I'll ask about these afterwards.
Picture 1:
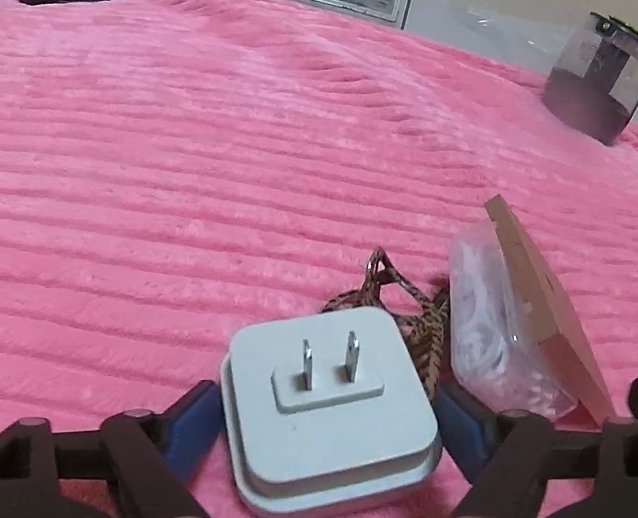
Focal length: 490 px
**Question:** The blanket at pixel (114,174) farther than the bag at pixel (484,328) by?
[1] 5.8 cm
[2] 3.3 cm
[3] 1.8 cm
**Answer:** [1] 5.8 cm

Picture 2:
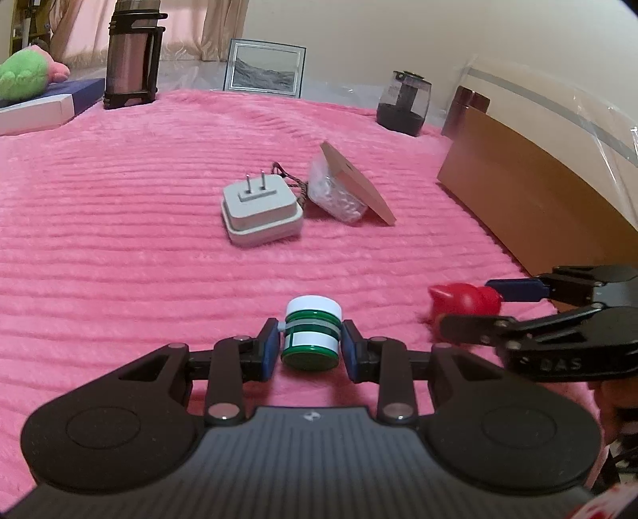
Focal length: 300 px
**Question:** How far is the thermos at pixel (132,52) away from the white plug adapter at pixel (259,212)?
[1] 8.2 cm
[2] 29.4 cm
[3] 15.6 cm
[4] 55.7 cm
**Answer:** [4] 55.7 cm

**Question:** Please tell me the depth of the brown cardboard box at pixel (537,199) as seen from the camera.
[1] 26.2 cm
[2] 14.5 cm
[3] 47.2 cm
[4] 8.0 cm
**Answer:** [1] 26.2 cm

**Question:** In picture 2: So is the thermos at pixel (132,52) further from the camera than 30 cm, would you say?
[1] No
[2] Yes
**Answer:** [2] Yes

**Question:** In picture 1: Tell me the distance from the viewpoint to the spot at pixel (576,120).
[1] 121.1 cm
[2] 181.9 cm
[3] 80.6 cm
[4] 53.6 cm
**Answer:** [4] 53.6 cm

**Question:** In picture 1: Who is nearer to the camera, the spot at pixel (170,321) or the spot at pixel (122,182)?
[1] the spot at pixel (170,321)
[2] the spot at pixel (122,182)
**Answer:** [1] the spot at pixel (170,321)

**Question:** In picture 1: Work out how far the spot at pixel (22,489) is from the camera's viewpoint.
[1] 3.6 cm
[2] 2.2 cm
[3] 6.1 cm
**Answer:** [3] 6.1 cm

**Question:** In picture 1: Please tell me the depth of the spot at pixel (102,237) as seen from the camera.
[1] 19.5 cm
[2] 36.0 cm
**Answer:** [1] 19.5 cm

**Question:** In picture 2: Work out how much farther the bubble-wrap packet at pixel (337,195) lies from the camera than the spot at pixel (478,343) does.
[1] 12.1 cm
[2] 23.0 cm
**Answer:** [1] 12.1 cm

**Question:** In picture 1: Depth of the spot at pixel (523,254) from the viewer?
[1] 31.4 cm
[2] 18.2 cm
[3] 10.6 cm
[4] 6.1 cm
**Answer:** [2] 18.2 cm

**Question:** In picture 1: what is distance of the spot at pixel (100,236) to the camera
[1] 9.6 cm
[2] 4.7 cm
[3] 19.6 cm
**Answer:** [3] 19.6 cm

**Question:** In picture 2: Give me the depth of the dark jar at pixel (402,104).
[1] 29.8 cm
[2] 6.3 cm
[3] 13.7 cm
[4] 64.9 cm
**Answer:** [4] 64.9 cm

